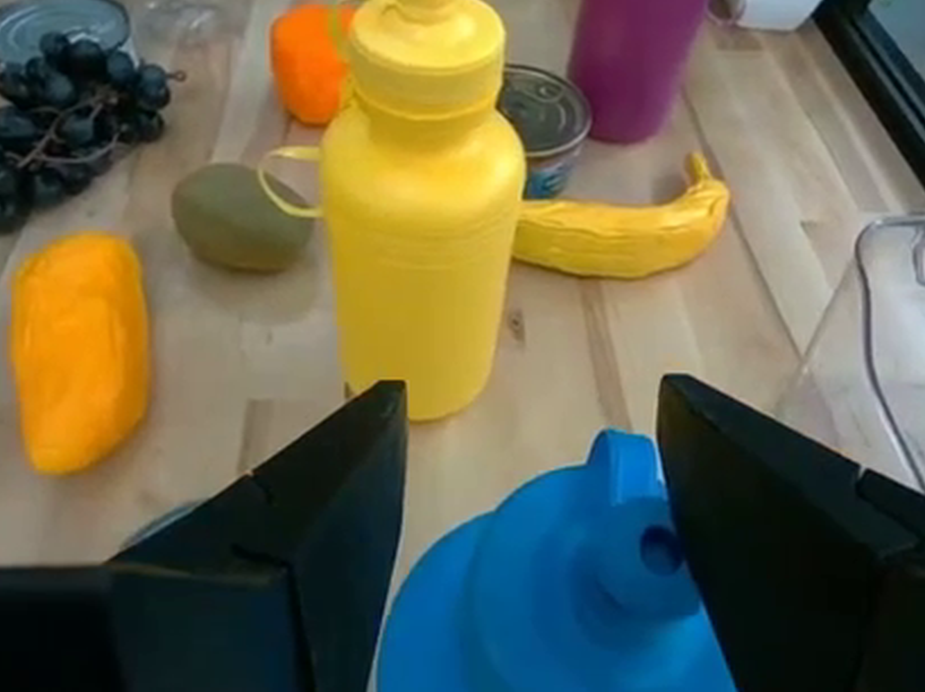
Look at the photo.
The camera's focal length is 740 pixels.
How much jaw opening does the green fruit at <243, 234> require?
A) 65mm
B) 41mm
A
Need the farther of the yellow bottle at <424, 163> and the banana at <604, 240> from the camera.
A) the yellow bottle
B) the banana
B
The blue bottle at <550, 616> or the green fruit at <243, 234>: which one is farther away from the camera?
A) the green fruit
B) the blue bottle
A
